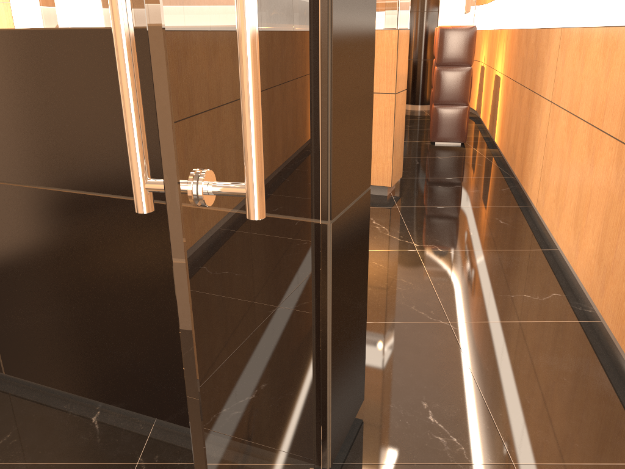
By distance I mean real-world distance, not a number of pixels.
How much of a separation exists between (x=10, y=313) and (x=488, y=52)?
7.90m

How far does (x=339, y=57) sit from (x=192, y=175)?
0.90 meters

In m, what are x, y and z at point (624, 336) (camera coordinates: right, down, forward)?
(1.38, 0.45, 2.39)

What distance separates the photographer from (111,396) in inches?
83.7

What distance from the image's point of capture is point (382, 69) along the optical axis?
15.2 ft

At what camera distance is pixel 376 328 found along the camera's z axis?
2787 millimetres

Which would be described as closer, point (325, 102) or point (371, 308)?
point (325, 102)

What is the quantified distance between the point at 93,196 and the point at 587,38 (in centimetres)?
294

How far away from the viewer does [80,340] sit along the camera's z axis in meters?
2.09

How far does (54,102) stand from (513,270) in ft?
9.18

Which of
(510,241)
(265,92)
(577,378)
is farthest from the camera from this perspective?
(510,241)

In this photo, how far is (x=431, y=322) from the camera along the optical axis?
9.32 ft

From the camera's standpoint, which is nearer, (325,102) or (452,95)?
(325,102)

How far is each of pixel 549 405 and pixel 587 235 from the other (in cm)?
118

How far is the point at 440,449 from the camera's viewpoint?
198 cm

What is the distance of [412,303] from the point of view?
3.05 meters

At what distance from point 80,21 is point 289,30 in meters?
0.89

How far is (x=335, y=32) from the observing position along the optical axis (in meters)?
1.36

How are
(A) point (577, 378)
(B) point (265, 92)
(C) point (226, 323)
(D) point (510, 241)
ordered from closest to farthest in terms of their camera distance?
(C) point (226, 323)
(B) point (265, 92)
(A) point (577, 378)
(D) point (510, 241)

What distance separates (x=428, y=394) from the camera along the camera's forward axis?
2279 mm

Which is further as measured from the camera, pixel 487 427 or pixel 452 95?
pixel 452 95

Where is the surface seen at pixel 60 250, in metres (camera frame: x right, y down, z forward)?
(-0.92, 0.06, 1.96)

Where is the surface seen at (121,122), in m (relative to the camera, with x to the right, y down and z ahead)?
(-0.59, -0.35, 1.67)
